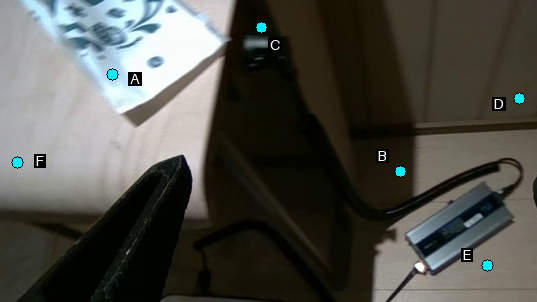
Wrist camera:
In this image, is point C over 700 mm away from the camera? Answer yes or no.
No.
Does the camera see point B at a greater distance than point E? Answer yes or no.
Yes.
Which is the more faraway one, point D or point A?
Point D.
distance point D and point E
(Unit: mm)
About 361 mm.
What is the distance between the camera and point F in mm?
About 396 mm.
